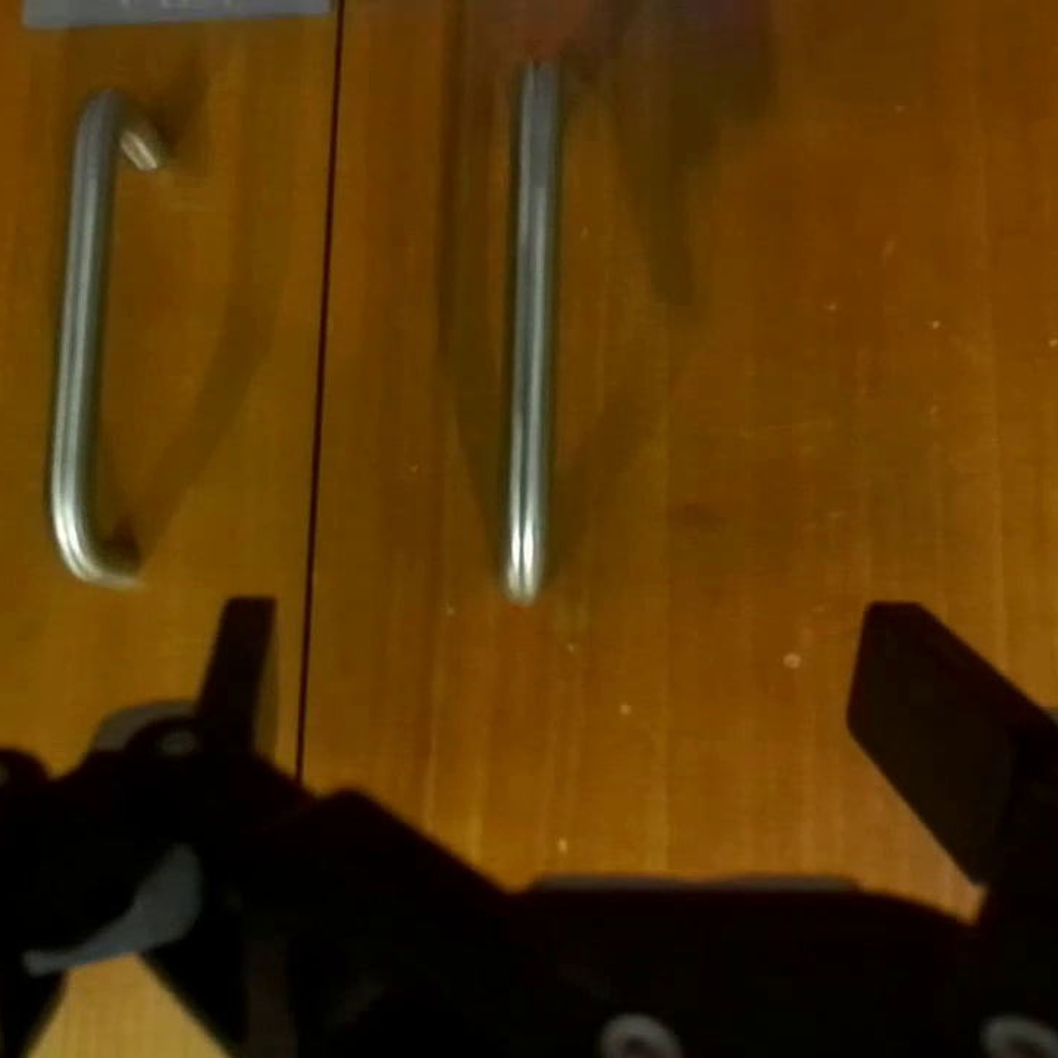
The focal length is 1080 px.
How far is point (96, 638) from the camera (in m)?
0.235
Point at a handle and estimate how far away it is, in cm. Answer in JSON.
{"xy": [535, 338], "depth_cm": 19.1}
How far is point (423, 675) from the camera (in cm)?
22.1
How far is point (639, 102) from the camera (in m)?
0.229
